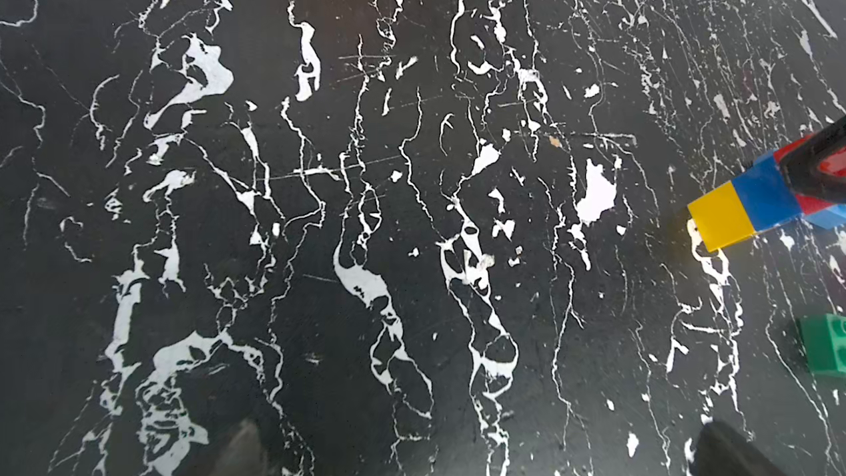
Prompt: Does the yellow brick @ (720, 215) measure less than 0.02 meters from side to side?
Response: No.

Prompt: What distance is the yellow brick @ (720, 215) from the camera at? Measure in metres. Reply in plain English.
Response: It's roughly 0.271 meters from the lens.

